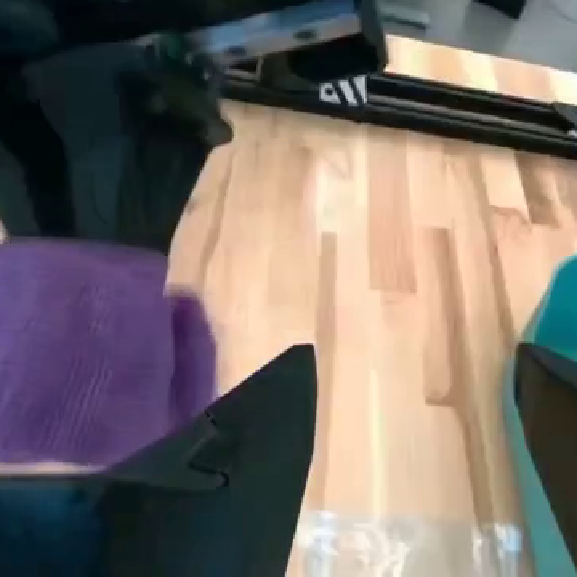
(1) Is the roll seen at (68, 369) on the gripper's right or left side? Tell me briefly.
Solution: From what I can see, left.
